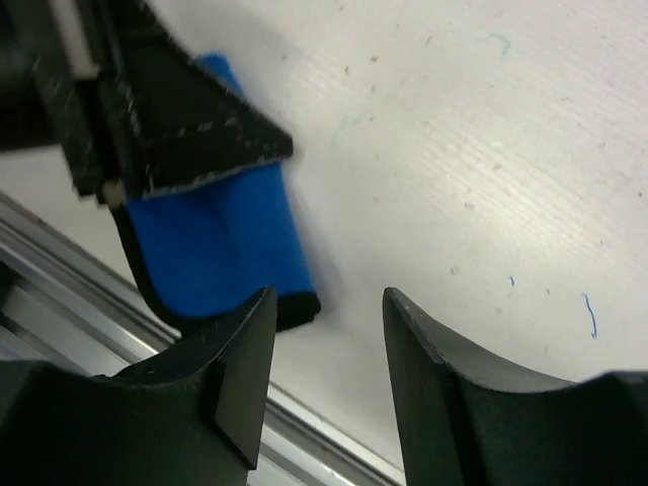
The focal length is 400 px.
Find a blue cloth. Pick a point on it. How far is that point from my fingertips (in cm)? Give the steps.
Where the fingertips would meet: pixel (328, 297), depth: about 14.9 cm
Blue cloth: pixel (219, 242), depth: about 20.8 cm
Forward = object depth - fingertip depth = 20.8 - 14.9 = 5.9 cm
Right of the fingertips: about -5.8 cm
Down from the fingertips: about -2.1 cm
Distance = sqrt(forward^2 + right^2 + down^2) = sqrt(5.9^2 + (-5.8)^2 + (-2.1)^2) = 8.5 cm
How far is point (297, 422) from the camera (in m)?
0.239
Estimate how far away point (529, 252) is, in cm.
21.1
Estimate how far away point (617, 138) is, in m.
0.199
